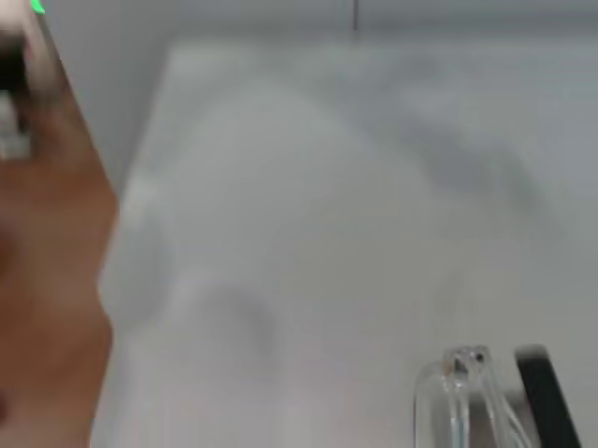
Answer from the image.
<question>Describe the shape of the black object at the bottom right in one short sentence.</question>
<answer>It is a straight, narrow bar.</answer>
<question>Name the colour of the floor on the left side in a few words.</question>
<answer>Reddish brown</answer>
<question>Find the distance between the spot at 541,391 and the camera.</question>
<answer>Maybe 11.5 inches.</answer>
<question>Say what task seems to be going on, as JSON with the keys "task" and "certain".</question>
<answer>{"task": "moving a gripper over a broad covered surface, possibly to tidy or straighten the cover", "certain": false}</answer>
